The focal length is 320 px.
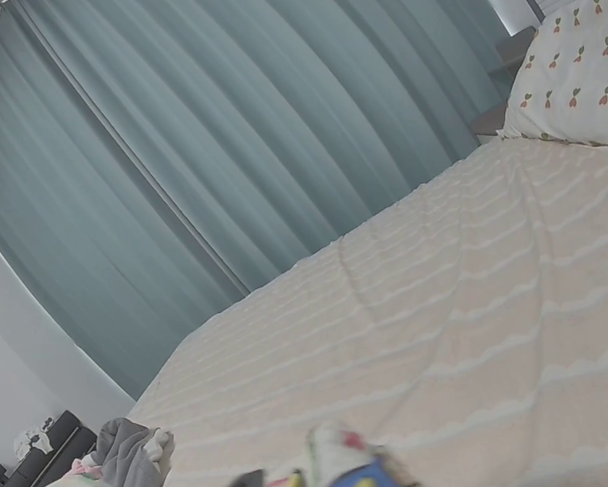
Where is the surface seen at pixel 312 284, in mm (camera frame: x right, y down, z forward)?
(24, 114, 902)

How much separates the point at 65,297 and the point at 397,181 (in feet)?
7.741

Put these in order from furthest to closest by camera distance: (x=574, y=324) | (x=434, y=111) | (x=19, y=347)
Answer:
(x=19, y=347) > (x=434, y=111) > (x=574, y=324)

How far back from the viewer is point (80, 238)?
1801 mm

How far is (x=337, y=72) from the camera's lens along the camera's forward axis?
4.160ft

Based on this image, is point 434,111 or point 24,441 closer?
point 434,111

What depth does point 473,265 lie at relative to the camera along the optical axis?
0.450 metres

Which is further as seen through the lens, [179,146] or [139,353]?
[139,353]

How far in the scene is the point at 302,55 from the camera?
49.85 inches

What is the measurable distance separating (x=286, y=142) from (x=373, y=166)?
0.388m

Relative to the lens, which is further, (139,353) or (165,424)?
(139,353)

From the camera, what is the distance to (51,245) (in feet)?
6.141

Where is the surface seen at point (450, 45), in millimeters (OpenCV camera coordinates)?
(598, -837, 1187)

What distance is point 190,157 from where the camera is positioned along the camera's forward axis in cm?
149.8

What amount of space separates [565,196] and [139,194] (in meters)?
1.755

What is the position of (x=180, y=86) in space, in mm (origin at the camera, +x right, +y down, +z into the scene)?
(-563, -744, 1392)

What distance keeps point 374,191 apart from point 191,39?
1.067m

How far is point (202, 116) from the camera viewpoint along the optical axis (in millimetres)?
1424

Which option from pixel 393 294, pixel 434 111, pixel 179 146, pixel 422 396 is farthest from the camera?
pixel 179 146

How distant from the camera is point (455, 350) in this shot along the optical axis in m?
0.326

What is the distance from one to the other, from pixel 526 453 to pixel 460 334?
178 millimetres

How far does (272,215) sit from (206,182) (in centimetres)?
35.9

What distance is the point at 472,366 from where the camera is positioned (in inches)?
11.43
